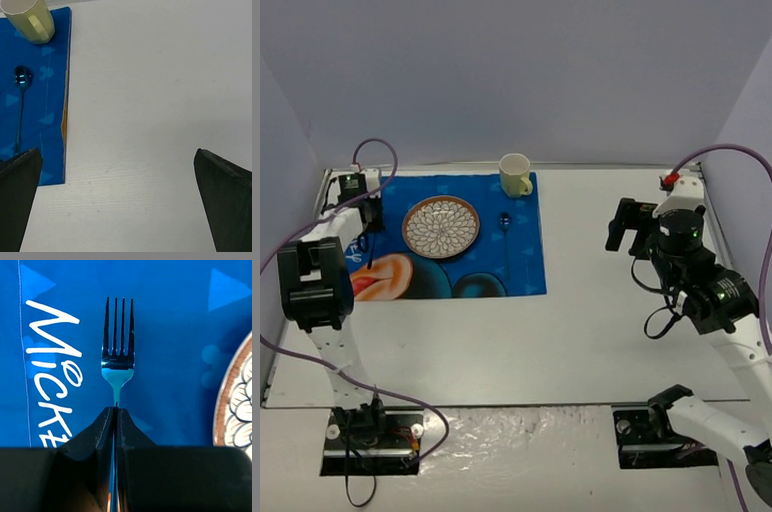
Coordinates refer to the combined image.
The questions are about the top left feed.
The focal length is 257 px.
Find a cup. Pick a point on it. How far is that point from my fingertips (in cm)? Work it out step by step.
Where the fingertips would meet: at (115, 153), depth ≈ 14.9 cm
Cup: at (27, 11), depth ≈ 47.5 cm
Ahead = object depth - fingertip depth = 47.5 - 14.9 = 32.6 cm
Right of the fingertips ≈ -16.5 cm
Down from the fingertips ≈ -21.9 cm
Distance = √(ahead² + right² + down²) = √(32.6² + (-16.5)² + (-21.9)²) = 42.6 cm
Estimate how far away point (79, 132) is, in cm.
49.1
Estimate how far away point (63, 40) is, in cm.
57.4
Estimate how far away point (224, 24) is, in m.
0.530
